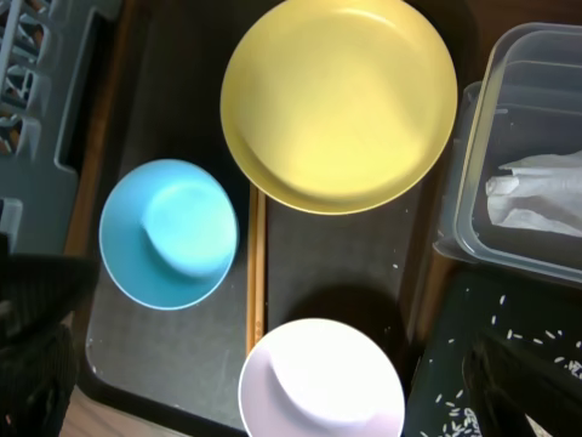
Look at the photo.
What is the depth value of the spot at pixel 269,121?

Around 34.2 centimetres

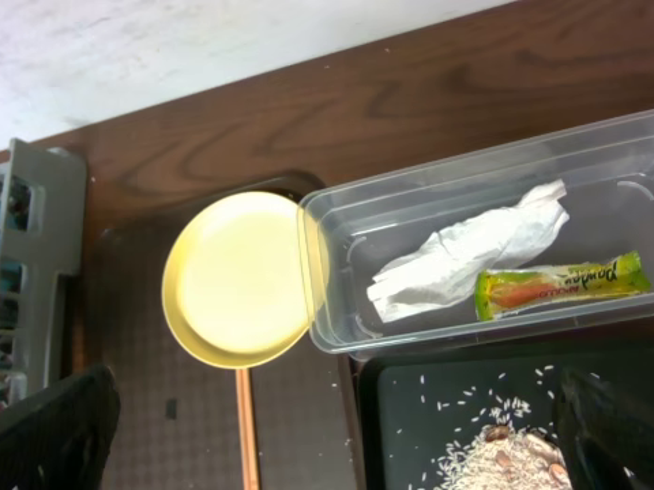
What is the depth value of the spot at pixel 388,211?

Around 42.7 centimetres

